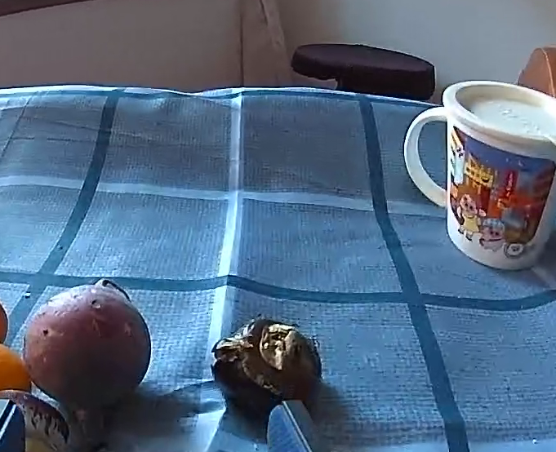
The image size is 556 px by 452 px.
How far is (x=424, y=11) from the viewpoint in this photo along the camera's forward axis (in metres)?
2.169

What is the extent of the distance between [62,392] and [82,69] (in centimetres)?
163.6

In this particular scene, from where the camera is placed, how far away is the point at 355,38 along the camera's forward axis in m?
2.378

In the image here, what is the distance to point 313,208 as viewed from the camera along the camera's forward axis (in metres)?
0.344

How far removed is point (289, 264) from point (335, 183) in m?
0.101

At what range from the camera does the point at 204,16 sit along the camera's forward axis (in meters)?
2.069

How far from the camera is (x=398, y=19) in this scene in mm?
2247

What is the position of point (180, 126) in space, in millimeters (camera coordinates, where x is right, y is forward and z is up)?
(-74, 381, 78)

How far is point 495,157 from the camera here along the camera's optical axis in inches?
10.61

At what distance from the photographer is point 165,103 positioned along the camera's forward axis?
39.3 centimetres

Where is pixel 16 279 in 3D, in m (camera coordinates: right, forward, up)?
(-0.147, 0.255, -0.029)

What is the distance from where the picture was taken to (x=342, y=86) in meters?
1.993

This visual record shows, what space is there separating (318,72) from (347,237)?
176.9 centimetres

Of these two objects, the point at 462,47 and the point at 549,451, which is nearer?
the point at 549,451

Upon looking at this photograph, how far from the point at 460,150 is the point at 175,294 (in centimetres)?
18.8

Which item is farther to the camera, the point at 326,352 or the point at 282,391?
the point at 326,352

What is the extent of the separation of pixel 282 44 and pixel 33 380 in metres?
2.399

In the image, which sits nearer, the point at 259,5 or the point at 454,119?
the point at 454,119

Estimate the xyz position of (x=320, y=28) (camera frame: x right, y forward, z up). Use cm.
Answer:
(25.9, 243.0, 99.7)

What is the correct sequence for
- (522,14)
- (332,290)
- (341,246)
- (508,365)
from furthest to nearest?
1. (522,14)
2. (341,246)
3. (332,290)
4. (508,365)

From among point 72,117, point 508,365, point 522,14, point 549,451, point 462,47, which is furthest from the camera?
point 462,47

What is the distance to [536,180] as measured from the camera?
0.870 feet

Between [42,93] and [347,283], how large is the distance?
30.5 cm
